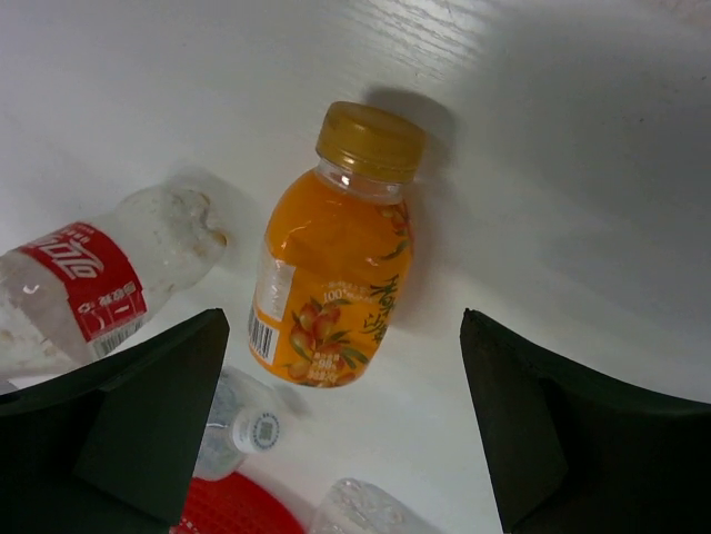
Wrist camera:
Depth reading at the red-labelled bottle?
19 cm
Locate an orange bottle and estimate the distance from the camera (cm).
(339, 267), 17 cm
